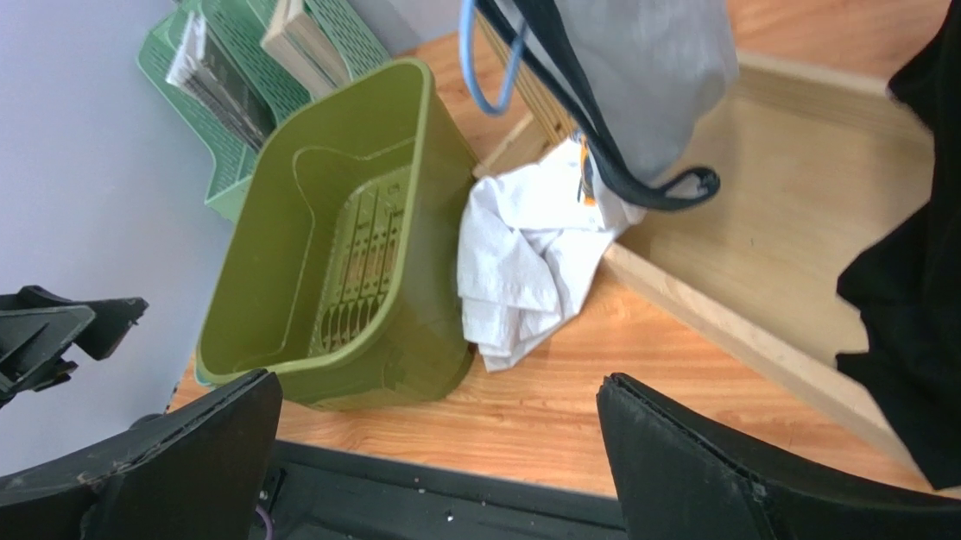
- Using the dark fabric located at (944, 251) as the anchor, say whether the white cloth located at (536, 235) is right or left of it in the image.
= left
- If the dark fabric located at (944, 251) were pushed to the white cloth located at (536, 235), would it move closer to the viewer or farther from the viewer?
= farther
